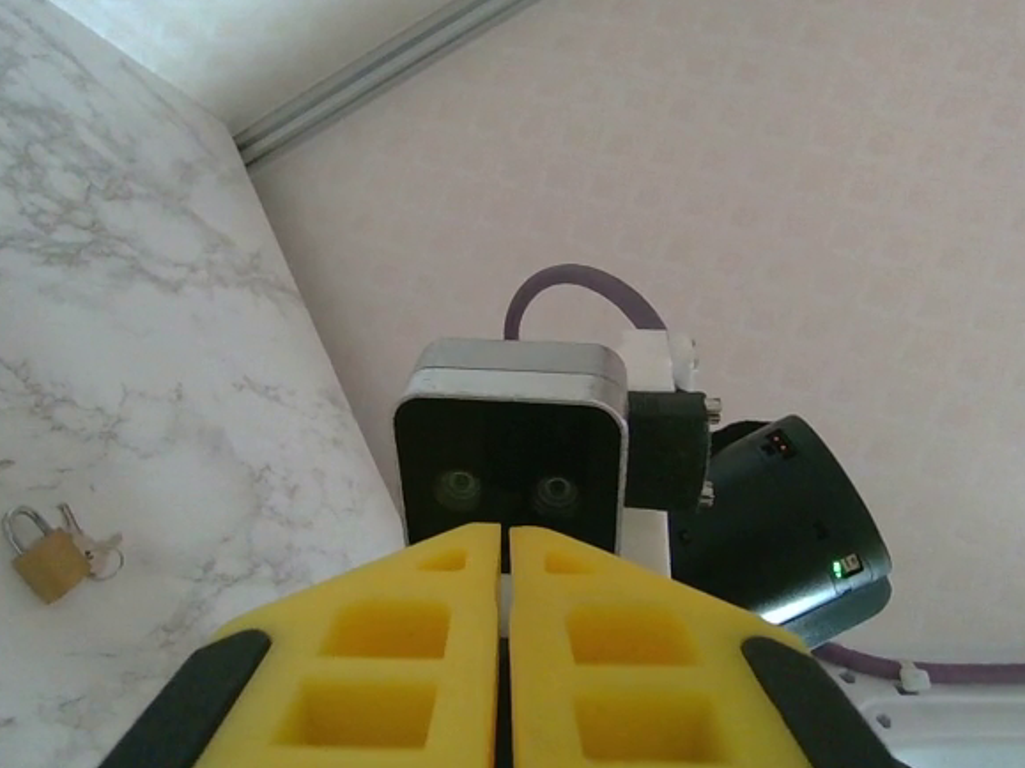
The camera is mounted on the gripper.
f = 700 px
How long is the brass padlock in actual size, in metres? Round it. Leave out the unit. 0.04
